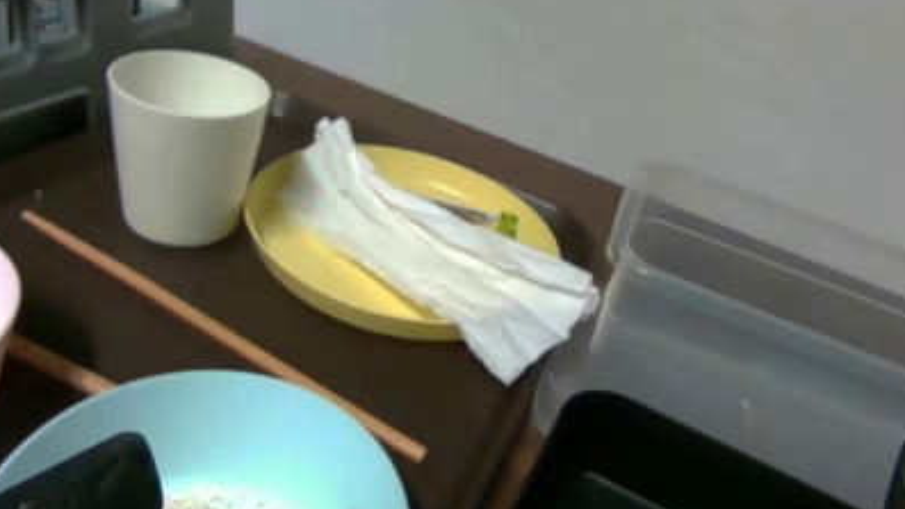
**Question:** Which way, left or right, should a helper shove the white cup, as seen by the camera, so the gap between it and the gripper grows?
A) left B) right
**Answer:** A

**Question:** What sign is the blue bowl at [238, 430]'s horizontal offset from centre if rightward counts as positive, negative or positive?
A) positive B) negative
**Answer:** B

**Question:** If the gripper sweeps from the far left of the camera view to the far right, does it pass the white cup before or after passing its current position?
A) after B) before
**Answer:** B

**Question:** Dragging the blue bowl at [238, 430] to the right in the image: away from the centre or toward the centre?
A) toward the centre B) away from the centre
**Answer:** A

